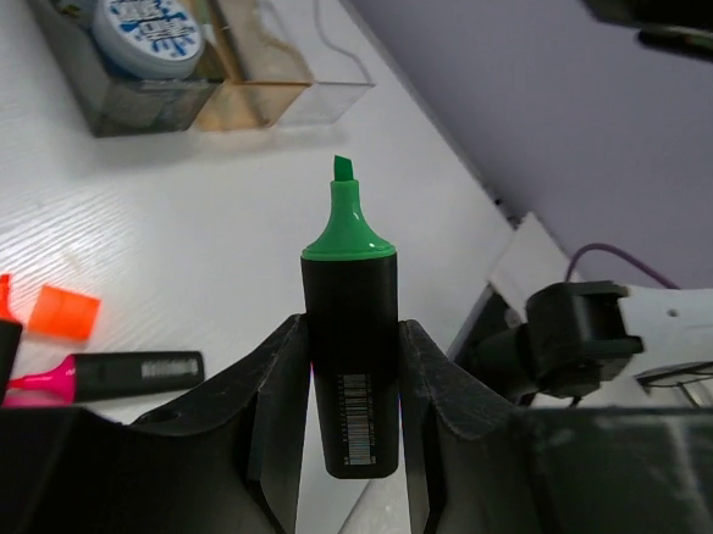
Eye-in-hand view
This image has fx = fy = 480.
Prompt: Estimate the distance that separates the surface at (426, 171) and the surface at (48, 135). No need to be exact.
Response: 15 inches

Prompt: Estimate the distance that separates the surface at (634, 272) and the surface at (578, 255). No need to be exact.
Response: 3 inches

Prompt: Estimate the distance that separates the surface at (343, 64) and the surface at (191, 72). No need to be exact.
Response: 11 inches

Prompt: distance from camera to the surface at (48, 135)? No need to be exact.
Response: 12 inches

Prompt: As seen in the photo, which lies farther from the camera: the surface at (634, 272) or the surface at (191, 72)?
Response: the surface at (634, 272)

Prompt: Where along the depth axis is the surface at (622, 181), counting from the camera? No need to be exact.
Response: 24 inches

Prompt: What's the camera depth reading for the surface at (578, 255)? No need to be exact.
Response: 26 inches

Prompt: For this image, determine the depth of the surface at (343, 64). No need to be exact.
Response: 22 inches

